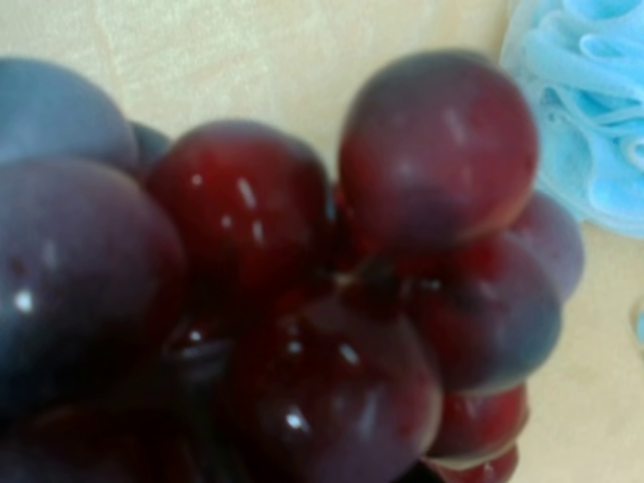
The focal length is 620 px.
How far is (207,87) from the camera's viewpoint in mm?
267

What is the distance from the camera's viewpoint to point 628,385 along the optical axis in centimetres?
25.6

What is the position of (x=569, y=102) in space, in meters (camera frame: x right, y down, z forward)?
(0.090, -0.057, 0.232)

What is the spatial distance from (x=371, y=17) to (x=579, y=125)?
105mm

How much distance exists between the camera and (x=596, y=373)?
0.257 meters

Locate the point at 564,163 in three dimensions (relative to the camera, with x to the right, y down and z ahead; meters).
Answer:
(0.090, -0.035, 0.238)

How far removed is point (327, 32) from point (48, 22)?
12.3cm

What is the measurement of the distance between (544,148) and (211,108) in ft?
0.450

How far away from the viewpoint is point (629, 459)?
24.9cm

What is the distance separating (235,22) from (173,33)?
0.091 feet

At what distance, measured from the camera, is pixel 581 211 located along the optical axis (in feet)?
0.800

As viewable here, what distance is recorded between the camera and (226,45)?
27.2 cm

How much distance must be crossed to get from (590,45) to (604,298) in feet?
0.342

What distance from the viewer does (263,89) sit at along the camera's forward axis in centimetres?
26.7

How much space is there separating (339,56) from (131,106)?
9.2cm

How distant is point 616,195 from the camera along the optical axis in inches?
9.24

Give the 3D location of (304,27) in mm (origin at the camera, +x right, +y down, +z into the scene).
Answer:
(-10, -100, 275)

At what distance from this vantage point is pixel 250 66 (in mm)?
269
